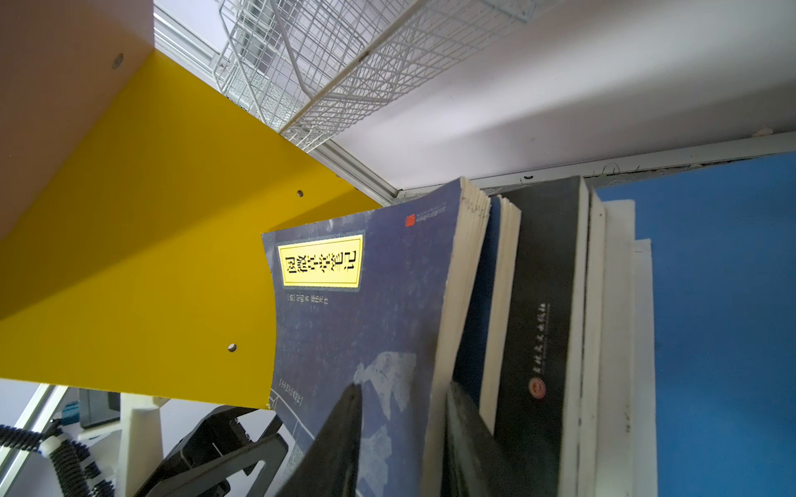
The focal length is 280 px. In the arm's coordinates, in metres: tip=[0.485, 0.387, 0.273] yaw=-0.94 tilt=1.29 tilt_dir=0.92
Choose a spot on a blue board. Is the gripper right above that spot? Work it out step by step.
Blue board: pixel (717, 216)
Spot straight below the gripper: (411, 401)
Error right in the picture ≈ 0.116 m
Error up in the picture ≈ 0.074 m
Picture right, in the arm's axes = (cos(yaw), sin(yaw)) = (cos(-0.94), sin(-0.94)) = (0.590, -0.808)
Picture up, in the arm's axes = (-sin(yaw), cos(yaw)) = (0.808, 0.590)
Move = error right * picture right + error up * picture up = 0.116 * (0.590, -0.808) + 0.074 * (0.808, 0.590) = (0.128, -0.050) m
Goal = tip + move = (0.485, 0.387) + (0.128, -0.050) = (0.613, 0.337) m
Length of the move = sqrt(0.128^2 + (-0.050)^2) = 0.137 m
Lined up (within 0.02 m)? 0.137 >= 0.02, so no
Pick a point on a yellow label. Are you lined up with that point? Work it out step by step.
Yellow label: pixel (321, 263)
Spot straight below the gripper: (411, 401)
Error right in the picture ≈ -0.066 m
Error up in the picture ≈ 0.084 m
Picture right, in the arm's axes = (cos(yaw), sin(yaw)) = (cos(-0.94), sin(-0.94)) = (0.590, -0.808)
Picture up, in the arm's axes = (-sin(yaw), cos(yaw)) = (0.808, 0.590)
Move = error right * picture right + error up * picture up = -0.066 * (0.590, -0.808) + 0.084 * (0.808, 0.590) = (0.029, 0.103) m
Goal = tip + move = (0.485, 0.387) + (0.029, 0.103) = (0.514, 0.490) m
Length of the move = sqrt(0.029^2 + 0.103^2) = 0.107 m
Lined up (within 0.02 m)? 0.107 >= 0.02, so no
